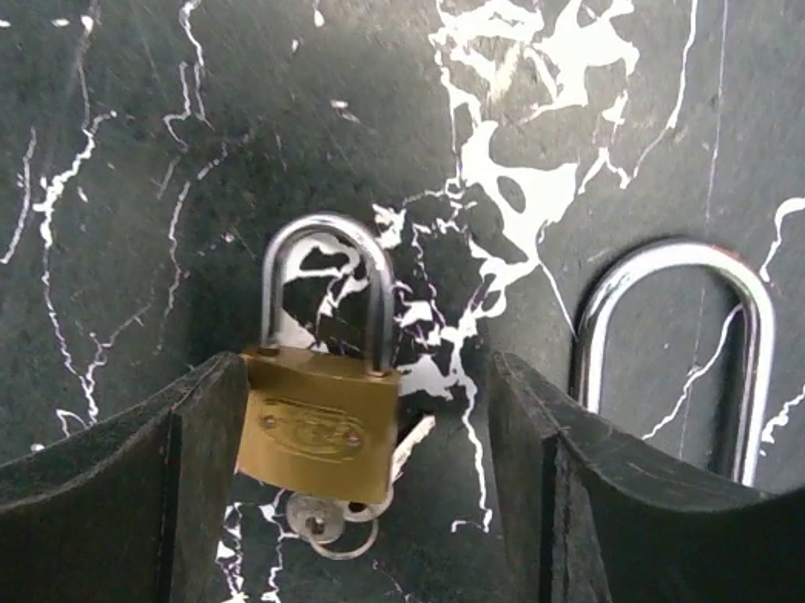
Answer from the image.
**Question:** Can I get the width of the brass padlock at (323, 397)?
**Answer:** Approximately 3.3 cm.

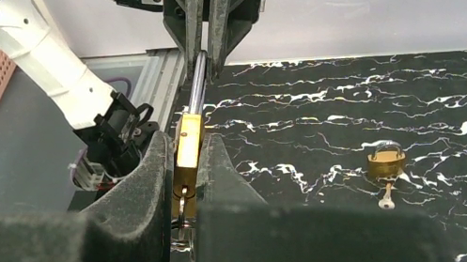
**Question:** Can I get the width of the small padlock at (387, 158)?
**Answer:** Approximately 4.9 cm.

